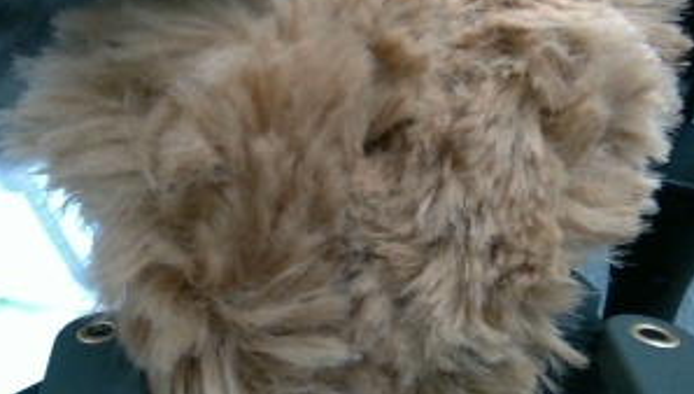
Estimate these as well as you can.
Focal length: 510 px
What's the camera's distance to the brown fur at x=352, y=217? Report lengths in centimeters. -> about 6cm
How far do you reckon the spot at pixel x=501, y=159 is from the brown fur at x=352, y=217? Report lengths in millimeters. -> about 20mm
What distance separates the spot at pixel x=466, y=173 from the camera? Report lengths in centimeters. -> about 7cm
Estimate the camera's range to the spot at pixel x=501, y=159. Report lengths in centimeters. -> about 7cm
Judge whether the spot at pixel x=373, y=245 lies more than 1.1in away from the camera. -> yes
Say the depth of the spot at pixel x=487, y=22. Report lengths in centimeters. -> about 7cm
